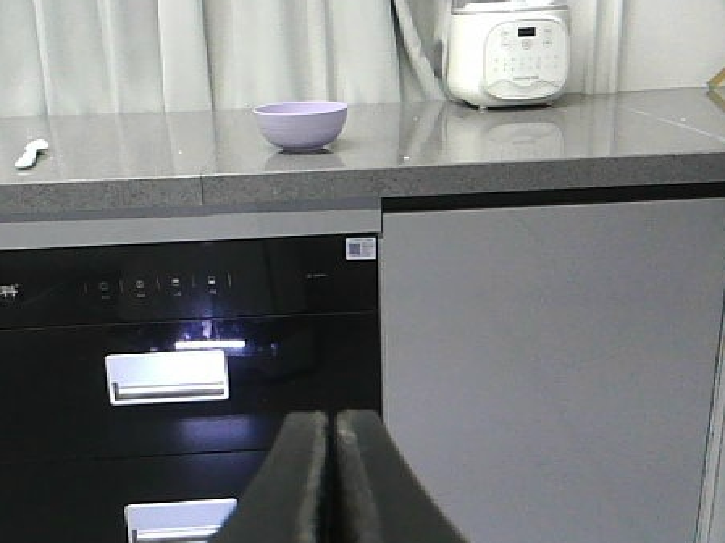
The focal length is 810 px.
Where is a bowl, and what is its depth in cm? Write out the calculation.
Location: (299, 126)
Edge pixels: (259, 126), (343, 126)
Size in the image = 343 − 259 = 84 px
Actual size ≈ 11.5 cm
Depth = focal length × actual size ÷ size in the image = 810 × 11.5 ÷ 84 = 110.9 cm
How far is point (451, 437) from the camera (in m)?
1.152
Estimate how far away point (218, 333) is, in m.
1.096
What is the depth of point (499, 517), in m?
1.201
